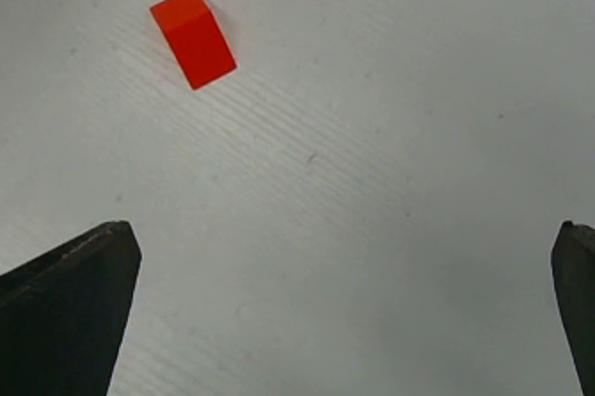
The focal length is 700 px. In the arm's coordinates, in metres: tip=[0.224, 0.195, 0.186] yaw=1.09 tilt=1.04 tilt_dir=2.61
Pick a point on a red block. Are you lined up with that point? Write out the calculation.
Red block: at (187, 20)
Spot straight below the gripper: (314, 255)
Error right in the image ≈ -0.060 m
Error up in the image ≈ 0.108 m
Image right, in the arm's axes = (cos(yaw), sin(yaw)) = (cos(1.09), sin(1.09)) = (0.462, 0.887)
Image up, in the arm's axes = (-sin(yaw), cos(yaw)) = (-0.887, 0.462)
Move = error right * image right + error up * image up = -0.060 * (0.462, 0.887) + 0.108 * (-0.887, 0.462) = (-0.124, -0.003) m
Target = tip + move = (0.224, 0.195) + (-0.124, -0.003) = (0.100, 0.192) m
Distance to move = sqrt((-0.124)^2 + (-0.003)^2) = 0.124 m
Lined up (within 0.02 m)? 0.124 >= 0.02, so no
